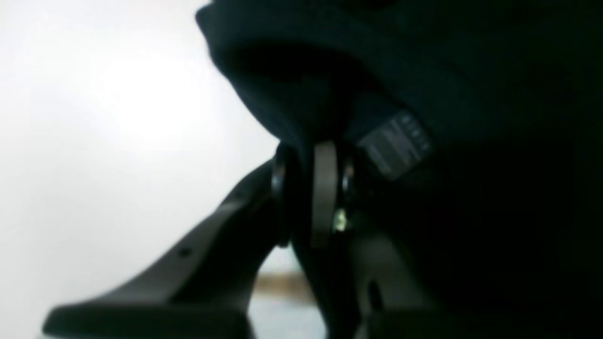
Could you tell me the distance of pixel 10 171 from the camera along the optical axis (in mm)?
110

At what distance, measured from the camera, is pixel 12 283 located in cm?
12.1
